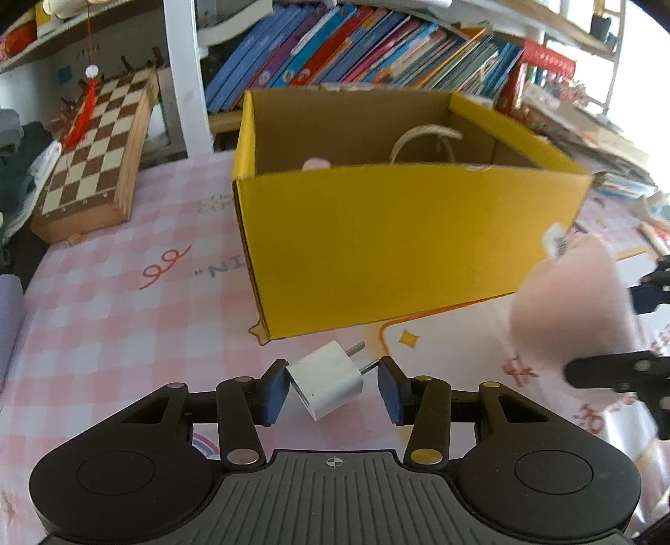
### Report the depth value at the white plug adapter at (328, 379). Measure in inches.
Approx. 5 in.

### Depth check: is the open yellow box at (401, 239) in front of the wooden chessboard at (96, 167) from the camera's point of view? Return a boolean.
True

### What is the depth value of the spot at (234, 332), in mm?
Approx. 210 mm.

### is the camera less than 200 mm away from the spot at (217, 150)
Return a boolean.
False

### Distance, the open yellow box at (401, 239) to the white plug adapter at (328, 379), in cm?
Approx. 8 cm.

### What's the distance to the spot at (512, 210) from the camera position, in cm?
Approx. 16 cm.

